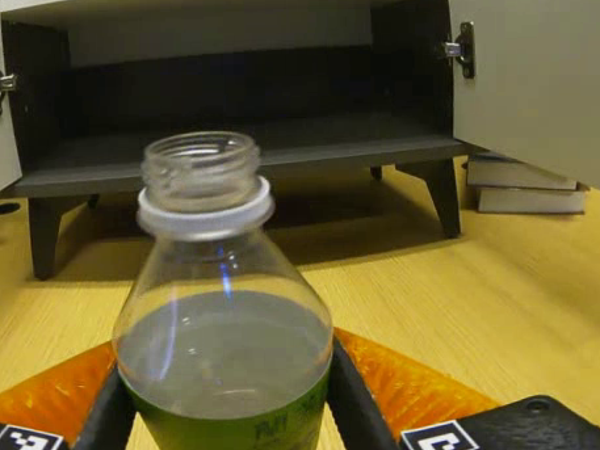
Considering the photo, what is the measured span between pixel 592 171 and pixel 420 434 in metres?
0.249

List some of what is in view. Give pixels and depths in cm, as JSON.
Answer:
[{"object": "bottle", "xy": [225, 358], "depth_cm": 10.3}]

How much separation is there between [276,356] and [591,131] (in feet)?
0.859

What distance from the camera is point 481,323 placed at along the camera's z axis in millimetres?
327

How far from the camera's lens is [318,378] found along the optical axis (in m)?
0.114

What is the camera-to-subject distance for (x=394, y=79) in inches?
20.50

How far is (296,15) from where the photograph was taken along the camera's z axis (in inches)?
20.96

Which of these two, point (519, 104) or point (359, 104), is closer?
point (519, 104)

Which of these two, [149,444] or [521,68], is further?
[521,68]

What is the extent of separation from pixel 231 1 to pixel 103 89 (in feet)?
0.818

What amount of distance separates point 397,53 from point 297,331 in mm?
492

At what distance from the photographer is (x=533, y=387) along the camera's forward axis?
0.248 metres

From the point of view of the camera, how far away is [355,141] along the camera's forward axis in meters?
0.427

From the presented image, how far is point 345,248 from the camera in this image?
463mm

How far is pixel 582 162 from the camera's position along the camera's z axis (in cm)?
24.7

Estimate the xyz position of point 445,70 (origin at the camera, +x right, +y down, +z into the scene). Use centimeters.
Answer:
(15.7, -17.4, 38.9)

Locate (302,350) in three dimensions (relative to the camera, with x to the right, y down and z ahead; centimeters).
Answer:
(0.2, 4.0, 11.1)

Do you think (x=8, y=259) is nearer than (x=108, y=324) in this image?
No
